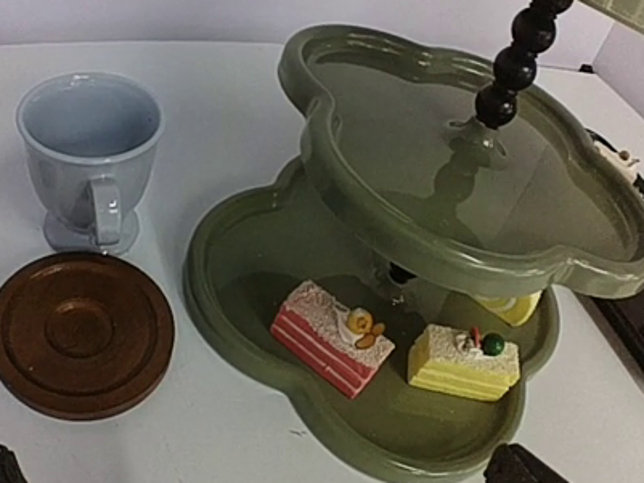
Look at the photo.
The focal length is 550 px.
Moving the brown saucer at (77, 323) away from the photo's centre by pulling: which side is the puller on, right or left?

left

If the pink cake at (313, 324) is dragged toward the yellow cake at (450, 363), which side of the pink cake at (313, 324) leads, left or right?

right

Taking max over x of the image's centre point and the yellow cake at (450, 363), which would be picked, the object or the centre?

the object

